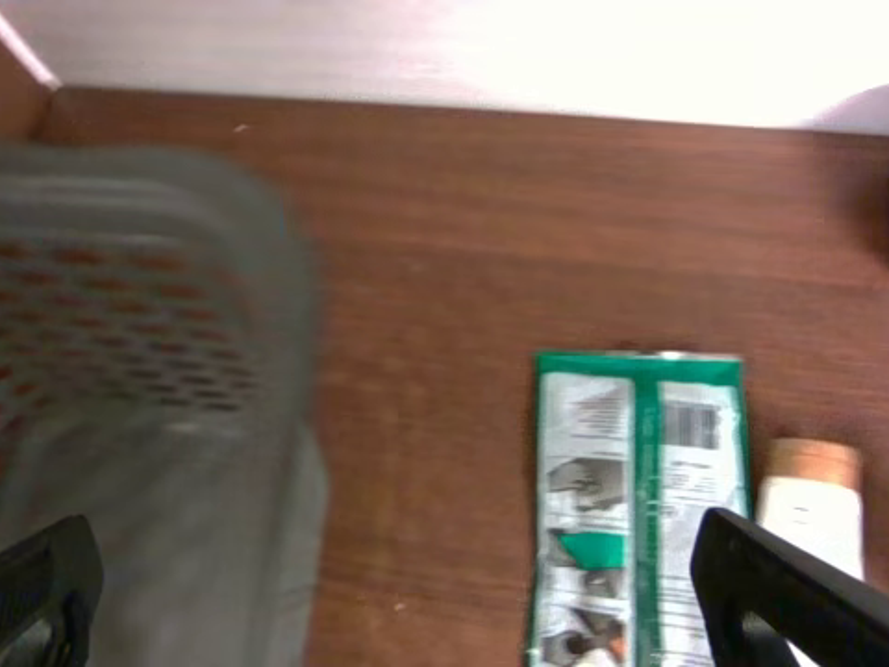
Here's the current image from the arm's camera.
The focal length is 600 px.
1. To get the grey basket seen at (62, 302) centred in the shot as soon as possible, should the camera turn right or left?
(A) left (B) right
A
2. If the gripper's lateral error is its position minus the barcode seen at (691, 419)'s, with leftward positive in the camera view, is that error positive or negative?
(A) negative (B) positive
B
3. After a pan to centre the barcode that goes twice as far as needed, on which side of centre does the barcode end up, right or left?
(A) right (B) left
B
